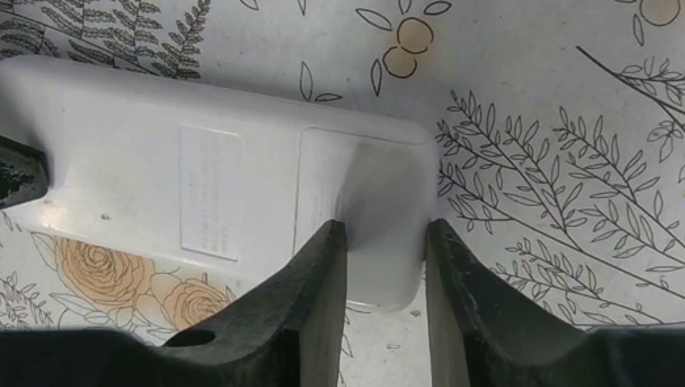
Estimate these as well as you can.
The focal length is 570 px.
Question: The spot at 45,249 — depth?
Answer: The camera is 21.2 cm from the spot at 45,249.

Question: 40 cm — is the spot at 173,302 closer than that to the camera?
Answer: Yes

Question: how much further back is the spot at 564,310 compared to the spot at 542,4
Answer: It's 2.6 cm deeper.

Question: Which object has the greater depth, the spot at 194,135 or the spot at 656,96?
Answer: The spot at 194,135 is farther.

